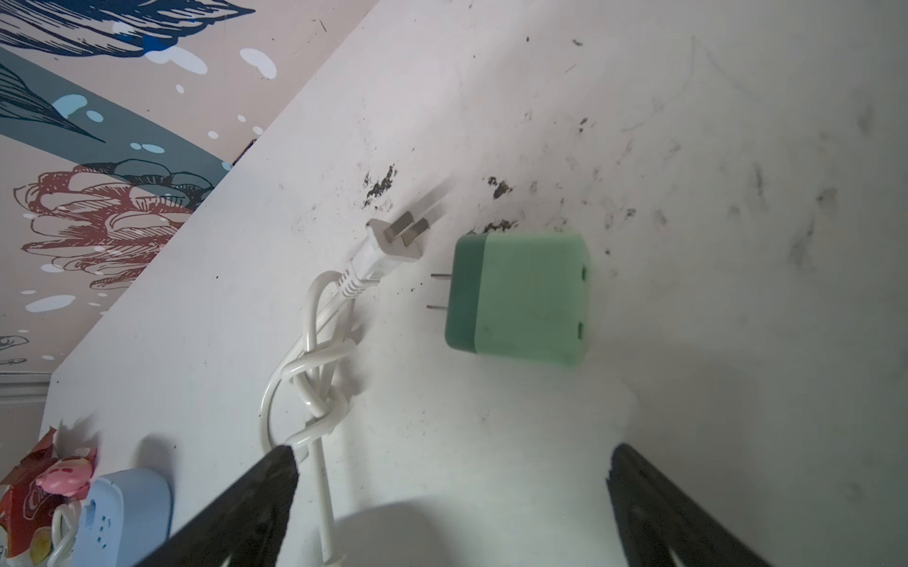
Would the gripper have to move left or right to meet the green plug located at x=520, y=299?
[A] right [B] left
[A]

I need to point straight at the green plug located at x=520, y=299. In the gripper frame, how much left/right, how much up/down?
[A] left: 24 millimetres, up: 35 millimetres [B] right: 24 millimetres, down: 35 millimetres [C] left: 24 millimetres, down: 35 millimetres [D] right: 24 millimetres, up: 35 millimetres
[D]

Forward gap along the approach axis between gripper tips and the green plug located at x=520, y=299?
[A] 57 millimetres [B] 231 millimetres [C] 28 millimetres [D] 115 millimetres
[C]

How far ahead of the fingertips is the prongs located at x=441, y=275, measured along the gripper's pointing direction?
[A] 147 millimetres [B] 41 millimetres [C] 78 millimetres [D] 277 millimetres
[C]

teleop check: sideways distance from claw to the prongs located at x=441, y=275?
left: 4 millimetres

